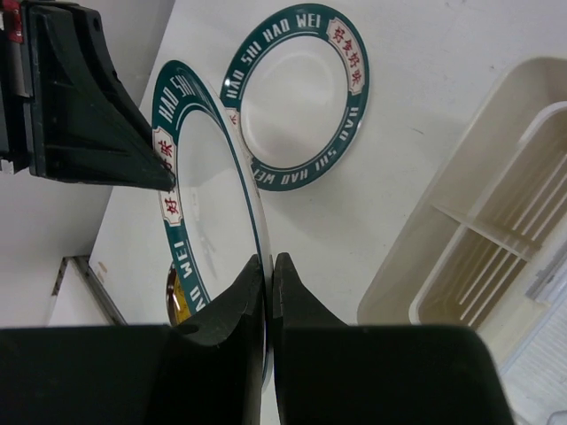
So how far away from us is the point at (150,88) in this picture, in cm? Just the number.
51.2
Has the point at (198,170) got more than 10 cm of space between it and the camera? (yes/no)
Yes.
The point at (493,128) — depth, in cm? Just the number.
13.4
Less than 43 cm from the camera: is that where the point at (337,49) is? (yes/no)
Yes.
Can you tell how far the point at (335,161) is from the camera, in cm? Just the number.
30.7
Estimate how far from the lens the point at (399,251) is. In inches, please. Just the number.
5.8
